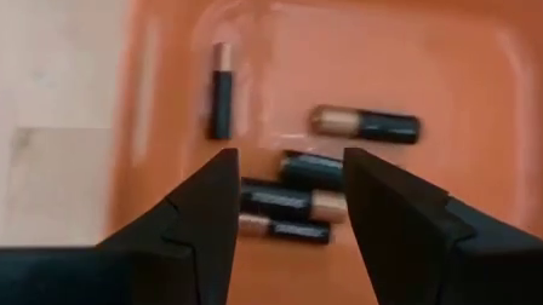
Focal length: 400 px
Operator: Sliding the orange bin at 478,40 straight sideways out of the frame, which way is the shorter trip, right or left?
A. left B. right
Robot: B.
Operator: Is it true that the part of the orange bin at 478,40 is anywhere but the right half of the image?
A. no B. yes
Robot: A.
